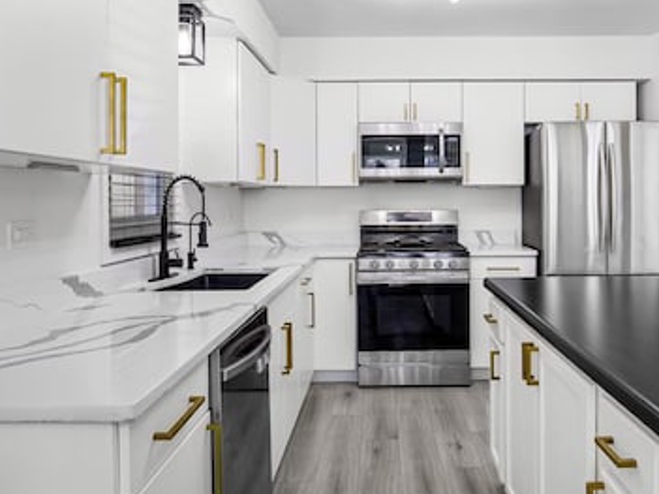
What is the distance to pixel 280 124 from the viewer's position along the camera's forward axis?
160 inches

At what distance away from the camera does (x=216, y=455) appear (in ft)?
4.98

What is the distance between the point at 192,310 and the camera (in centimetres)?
179

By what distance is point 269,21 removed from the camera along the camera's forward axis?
374cm

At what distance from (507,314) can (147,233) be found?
1604 mm

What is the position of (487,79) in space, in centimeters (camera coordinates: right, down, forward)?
(118, -124, 397)

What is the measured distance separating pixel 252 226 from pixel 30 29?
129 inches

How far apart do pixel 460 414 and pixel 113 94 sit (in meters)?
2.56

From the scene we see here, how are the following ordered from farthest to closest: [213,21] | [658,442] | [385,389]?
[385,389] > [213,21] > [658,442]

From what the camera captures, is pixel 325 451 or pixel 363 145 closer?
pixel 325 451

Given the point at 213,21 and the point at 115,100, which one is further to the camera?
the point at 213,21

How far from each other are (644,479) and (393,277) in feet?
9.12

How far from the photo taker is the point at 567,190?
3639 millimetres

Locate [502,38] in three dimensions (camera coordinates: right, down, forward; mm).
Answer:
(1294, -1557, 3947)

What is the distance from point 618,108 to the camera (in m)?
3.92

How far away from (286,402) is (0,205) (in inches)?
59.4

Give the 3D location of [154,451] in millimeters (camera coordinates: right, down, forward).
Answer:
(-329, 390, 1165)

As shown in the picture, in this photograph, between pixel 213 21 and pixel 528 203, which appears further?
pixel 528 203

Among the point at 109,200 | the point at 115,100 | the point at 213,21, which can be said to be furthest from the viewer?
the point at 213,21

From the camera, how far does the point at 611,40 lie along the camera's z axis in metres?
3.90

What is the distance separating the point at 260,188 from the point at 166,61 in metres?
2.52

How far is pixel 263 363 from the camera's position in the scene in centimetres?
203

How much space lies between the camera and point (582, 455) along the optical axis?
1254 mm
